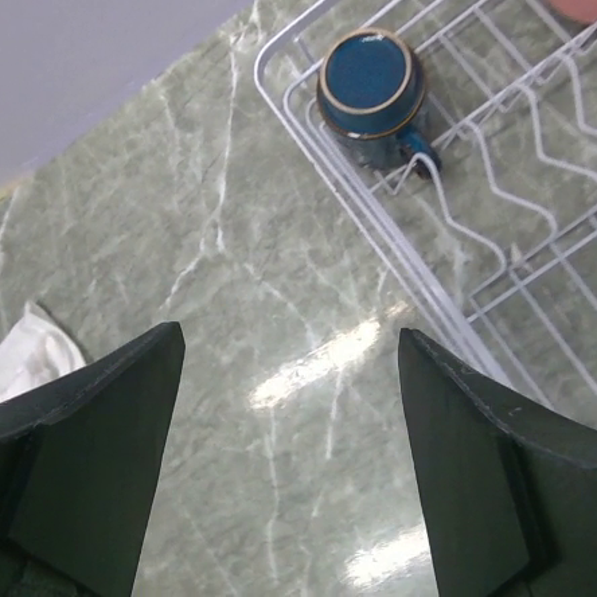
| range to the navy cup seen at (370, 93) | 11.3 inches |
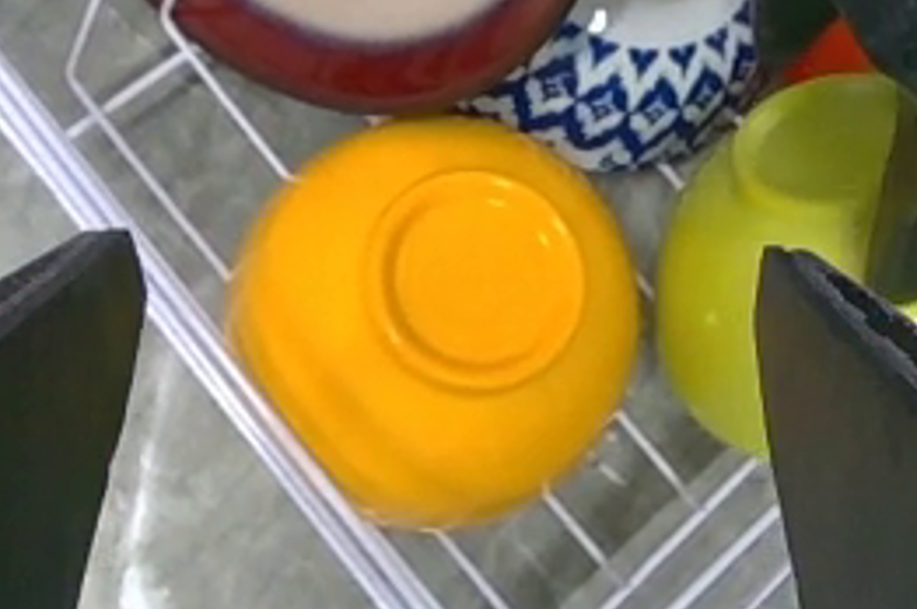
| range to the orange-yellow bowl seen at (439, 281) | 12.7 inches |
